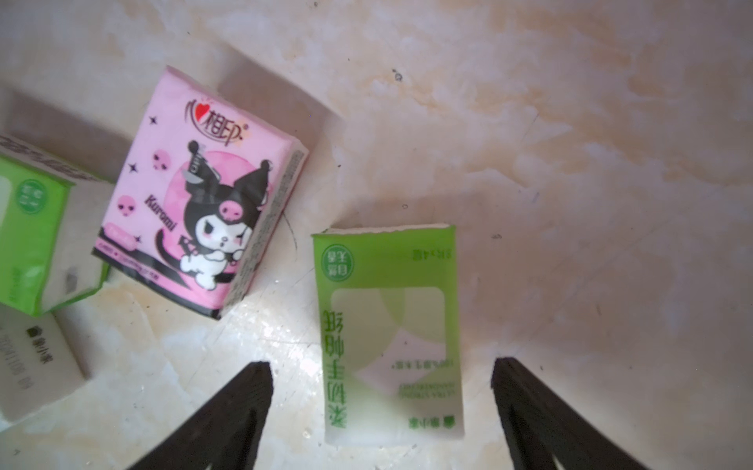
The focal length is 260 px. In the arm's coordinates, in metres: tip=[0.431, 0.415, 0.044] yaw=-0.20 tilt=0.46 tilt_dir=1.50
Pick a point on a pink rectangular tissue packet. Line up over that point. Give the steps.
Pink rectangular tissue packet: pixel (195, 195)
Going straight down, the gripper lands at: (378, 383)
Gap right in the image ≈ -0.065 m
Gap up in the image ≈ 0.062 m
Image right, in the arm's axes = (cos(yaw), sin(yaw)) = (cos(-0.20), sin(-0.20)) = (0.980, -0.199)
Image up, in the arm's axes = (-sin(yaw), cos(yaw)) = (0.199, 0.980)
Move = gap right * image right + gap up * image up = -0.065 * (0.980, -0.199) + 0.062 * (0.199, 0.980) = (-0.051, 0.074) m
Target = tip + move = (0.431, 0.415) + (-0.051, 0.074) = (0.380, 0.489) m
Length of the move = sqrt((-0.051)^2 + 0.074^2) = 0.090 m
Lined up to begin with (within 0.02 m)? 0.090 >= 0.02, so no
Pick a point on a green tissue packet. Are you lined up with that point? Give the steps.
Green tissue packet: pixel (391, 310)
Going straight down, the gripper lands at: (378, 383)
Gap right in the image ≈ 0.005 m
Gap up in the image ≈ 0.026 m
Image right, in the arm's axes = (cos(yaw), sin(yaw)) = (cos(-0.20), sin(-0.20)) = (0.980, -0.199)
Image up, in the arm's axes = (-sin(yaw), cos(yaw)) = (0.199, 0.980)
Move = gap right * image right + gap up * image up = 0.005 * (0.980, -0.199) + 0.026 * (0.199, 0.980) = (0.010, 0.024) m
Target = tip + move = (0.431, 0.415) + (0.010, 0.024) = (0.441, 0.439) m
Length of the move = sqrt(0.010^2 + 0.024^2) = 0.026 m
Lined up (within 0.02 m)? 0.026 >= 0.02, so no
